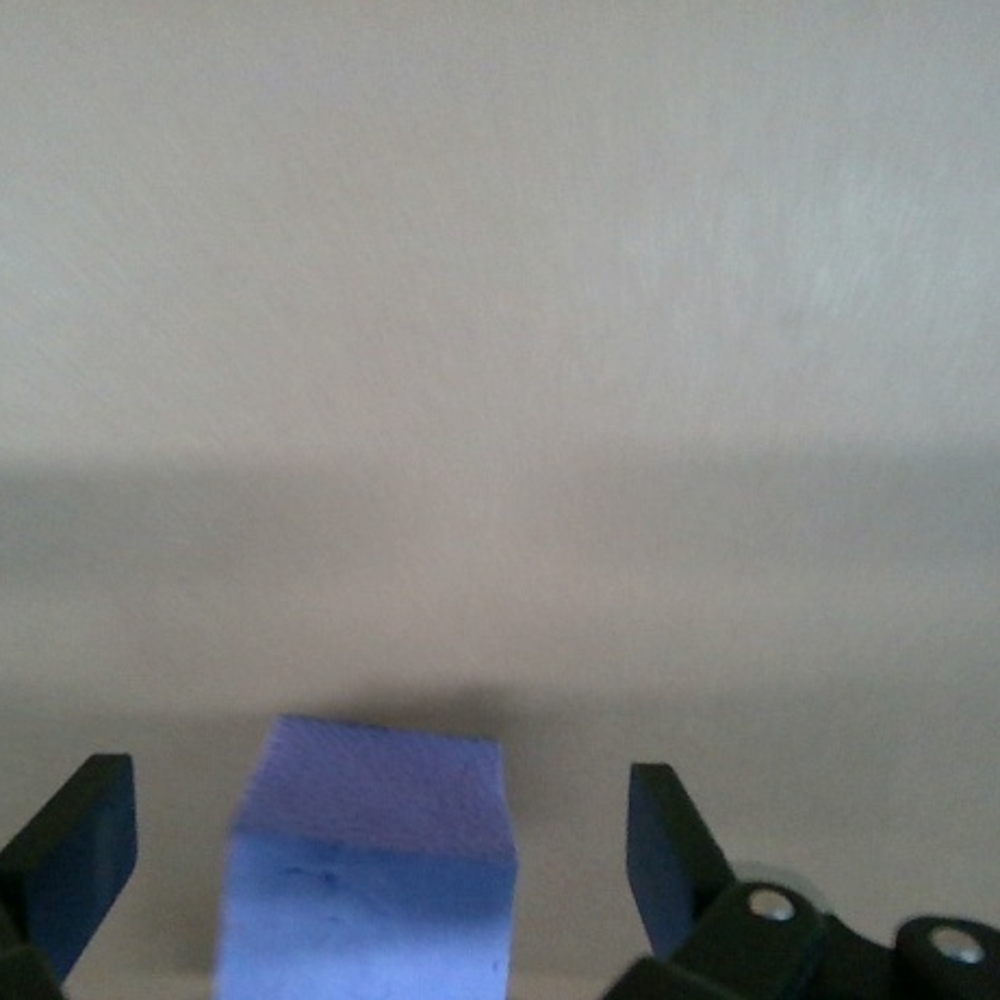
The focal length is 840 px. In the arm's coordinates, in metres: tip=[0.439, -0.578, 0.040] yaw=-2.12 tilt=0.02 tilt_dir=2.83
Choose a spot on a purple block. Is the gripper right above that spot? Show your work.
Purple block: at (365, 892)
Where the gripper would land: (386, 782)
Error right in the image ≈ -0.004 m
Error up in the image ≈ -0.014 m
Image right, in the arm's axes = (cos(yaw), sin(yaw)) = (cos(-2.12), sin(-2.12)) = (-0.522, -0.853)
Image up, in the arm's axes = (-sin(yaw), cos(yaw)) = (0.853, -0.522)
Move = error right * image right + error up * image up = -0.004 * (-0.522, -0.853) + (-0.014) * (0.853, -0.522) = (-0.010, 0.011) m
Goal = tip + move = (0.439, -0.578) + (-0.010, 0.011) = (0.429, -0.567) m
Length of the move = sqrt((-0.010)^2 + 0.011^2) = 0.015 m
Lined up (within 0.02 m)? 0.015 < 0.02, so yes
